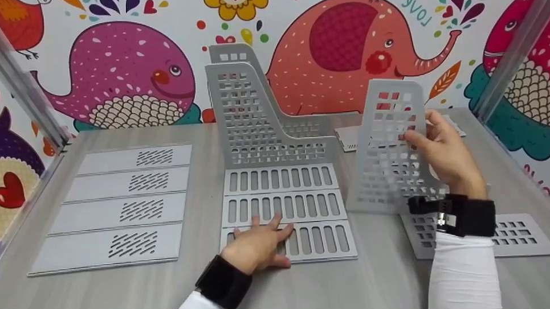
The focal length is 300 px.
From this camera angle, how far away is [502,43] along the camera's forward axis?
0.745m

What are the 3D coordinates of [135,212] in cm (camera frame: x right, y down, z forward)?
(-29.7, 12.3, 62.5)

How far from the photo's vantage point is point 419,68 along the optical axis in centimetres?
77.2

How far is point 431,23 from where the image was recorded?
2.289ft

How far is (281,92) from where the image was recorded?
792 mm

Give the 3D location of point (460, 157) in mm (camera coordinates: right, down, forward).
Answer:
(275, 5, 442)

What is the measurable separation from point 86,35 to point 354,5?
23.38 inches

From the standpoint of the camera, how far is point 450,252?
0.426 meters

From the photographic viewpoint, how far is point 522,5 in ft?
2.246

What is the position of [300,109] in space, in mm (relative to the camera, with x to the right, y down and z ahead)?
(72, -125, 838)

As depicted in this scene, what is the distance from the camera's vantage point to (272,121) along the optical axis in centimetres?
61.5

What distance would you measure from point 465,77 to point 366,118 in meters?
0.490

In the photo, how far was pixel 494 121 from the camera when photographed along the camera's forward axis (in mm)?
858

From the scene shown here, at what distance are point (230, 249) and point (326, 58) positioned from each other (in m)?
0.519

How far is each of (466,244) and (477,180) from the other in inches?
3.60

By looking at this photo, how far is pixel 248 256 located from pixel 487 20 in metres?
0.752

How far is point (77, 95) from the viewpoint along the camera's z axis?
0.758 m

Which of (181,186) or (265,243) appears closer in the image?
(265,243)

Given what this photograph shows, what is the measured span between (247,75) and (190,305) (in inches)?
14.98
